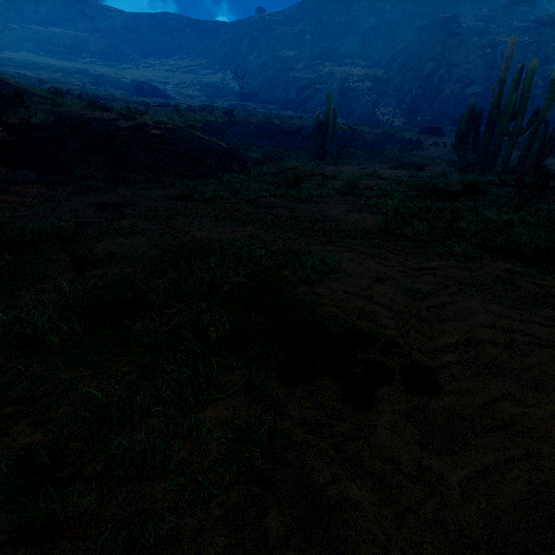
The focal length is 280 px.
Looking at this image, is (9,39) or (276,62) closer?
(276,62)

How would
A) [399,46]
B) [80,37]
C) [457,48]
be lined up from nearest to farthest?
[457,48] → [399,46] → [80,37]

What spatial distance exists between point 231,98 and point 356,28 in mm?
33684

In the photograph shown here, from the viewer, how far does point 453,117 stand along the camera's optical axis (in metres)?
36.6

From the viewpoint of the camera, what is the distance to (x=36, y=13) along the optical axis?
260 ft

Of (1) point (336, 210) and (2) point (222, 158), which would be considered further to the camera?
(2) point (222, 158)

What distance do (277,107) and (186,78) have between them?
31.2m

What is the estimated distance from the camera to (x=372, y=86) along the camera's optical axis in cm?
4653

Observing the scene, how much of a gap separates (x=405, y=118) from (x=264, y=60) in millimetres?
40266

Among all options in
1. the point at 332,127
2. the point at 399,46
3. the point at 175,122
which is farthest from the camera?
the point at 399,46

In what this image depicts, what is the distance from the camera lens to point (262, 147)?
22.2 m

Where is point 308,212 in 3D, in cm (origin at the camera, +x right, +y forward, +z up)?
(61, 553, 129)

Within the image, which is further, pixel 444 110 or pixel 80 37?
pixel 80 37

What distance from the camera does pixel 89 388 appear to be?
1448mm

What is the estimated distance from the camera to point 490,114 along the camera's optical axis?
1357cm

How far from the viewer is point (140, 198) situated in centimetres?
716

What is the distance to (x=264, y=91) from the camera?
54531mm

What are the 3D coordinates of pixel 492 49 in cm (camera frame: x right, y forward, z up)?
(3123, 4038, 3312)

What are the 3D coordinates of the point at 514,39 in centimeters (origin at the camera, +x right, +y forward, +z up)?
(1059, 1239, 1063)

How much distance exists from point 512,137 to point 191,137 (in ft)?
43.7

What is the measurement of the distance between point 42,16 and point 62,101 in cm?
11085

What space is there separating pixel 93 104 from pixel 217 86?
57925 millimetres

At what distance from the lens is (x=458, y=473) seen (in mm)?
1075
